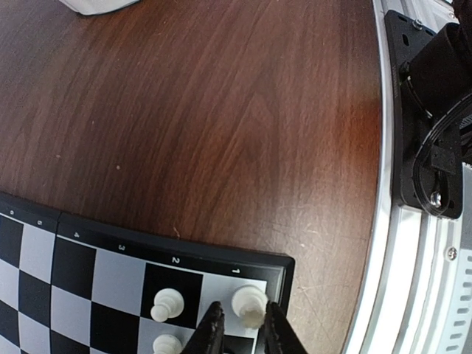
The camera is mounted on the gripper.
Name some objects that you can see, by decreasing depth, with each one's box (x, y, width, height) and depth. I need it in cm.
1. black and white chessboard: [0, 193, 294, 161], 11.5 cm
2. white object: [150, 288, 34, 34], 11.0 cm

